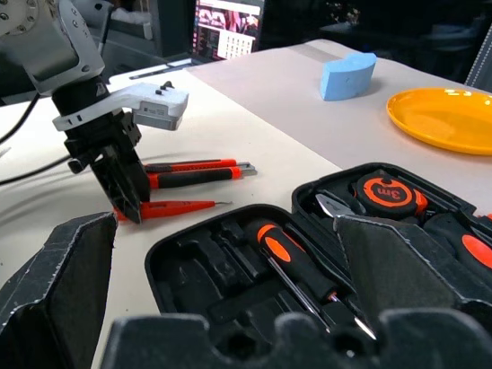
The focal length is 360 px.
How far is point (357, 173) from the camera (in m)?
0.365
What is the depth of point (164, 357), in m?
0.044
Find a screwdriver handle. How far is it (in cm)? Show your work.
Position in the image: (266, 235)
Opposite edges: (282, 269), (301, 247)
Apparent span = sqrt((301 - 282)^2 + (269 - 247)^2) = 29 px
Real span ≈ 2.4 cm
Distance from the camera = focal length * real span / apparent span = 360 * 2.4 / 29 = 29.8 cm
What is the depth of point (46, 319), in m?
0.059
